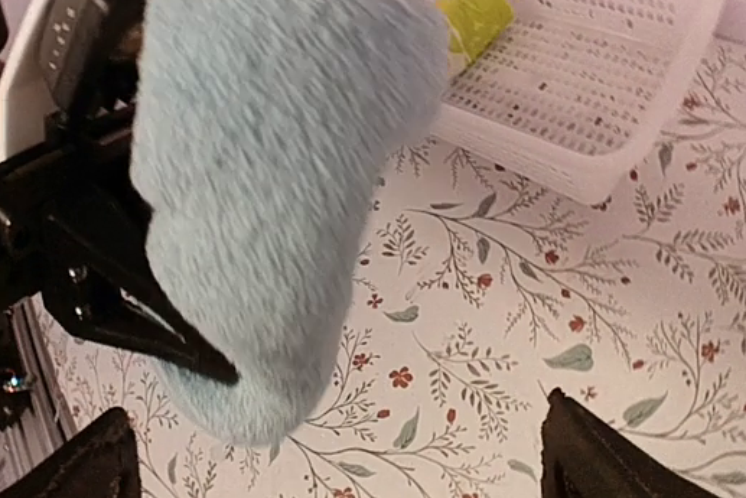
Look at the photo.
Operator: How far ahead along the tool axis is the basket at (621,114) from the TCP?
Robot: Approximately 29.6 cm
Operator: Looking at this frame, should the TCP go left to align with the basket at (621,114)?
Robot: No
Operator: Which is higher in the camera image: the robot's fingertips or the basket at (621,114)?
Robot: The basket at (621,114)
